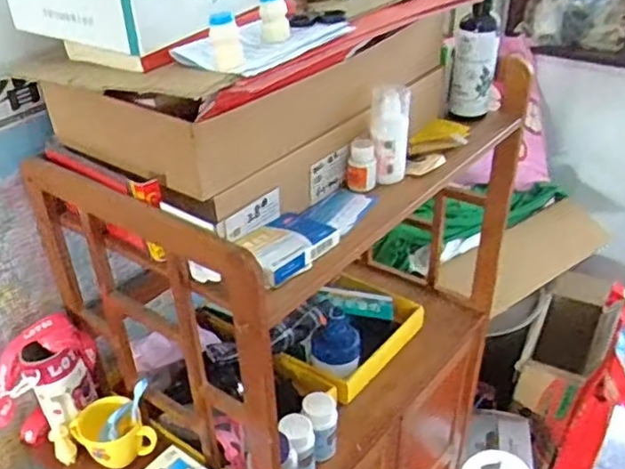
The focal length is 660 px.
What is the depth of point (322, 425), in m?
0.920
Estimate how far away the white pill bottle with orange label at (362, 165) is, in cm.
80.5
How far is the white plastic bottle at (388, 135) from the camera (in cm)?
80.1
